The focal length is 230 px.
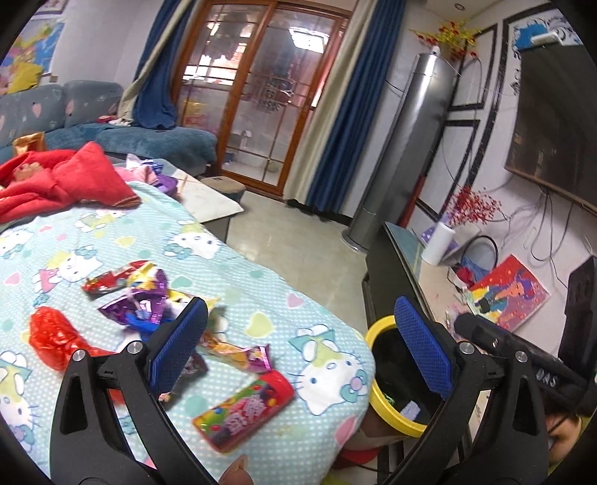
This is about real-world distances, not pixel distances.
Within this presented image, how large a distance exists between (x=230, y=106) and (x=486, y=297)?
256.0cm

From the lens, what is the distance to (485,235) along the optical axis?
847mm

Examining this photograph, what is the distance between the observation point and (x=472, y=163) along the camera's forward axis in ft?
3.547

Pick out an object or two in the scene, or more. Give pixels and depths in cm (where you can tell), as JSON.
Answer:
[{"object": "red garment", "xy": [63, 183]}, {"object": "candy pack", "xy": [244, 408], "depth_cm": 13.9}, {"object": "wrappers", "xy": [149, 299], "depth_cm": 18.5}, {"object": "bin", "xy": [391, 410], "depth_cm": 23.1}, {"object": "patterned blanket", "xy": [238, 268], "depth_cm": 33.0}, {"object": "red wrapper", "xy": [51, 336]}]

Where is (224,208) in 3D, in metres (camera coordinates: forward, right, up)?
(0.813, -0.274, 0.107)

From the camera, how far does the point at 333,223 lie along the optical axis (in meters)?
2.196

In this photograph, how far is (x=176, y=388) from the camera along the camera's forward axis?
0.497 feet

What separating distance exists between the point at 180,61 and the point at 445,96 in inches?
106.41

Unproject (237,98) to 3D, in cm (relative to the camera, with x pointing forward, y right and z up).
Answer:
(199.7, -63.1, 143.8)

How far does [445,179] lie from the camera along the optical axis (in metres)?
1.381

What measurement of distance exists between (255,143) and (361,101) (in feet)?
3.875

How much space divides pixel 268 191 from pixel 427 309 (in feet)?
6.512

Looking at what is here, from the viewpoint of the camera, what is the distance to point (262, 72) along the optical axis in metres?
1.931

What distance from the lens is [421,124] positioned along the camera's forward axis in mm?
1408

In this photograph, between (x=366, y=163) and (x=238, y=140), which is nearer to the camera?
(x=366, y=163)

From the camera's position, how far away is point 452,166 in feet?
4.309

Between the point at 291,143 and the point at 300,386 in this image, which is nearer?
the point at 300,386
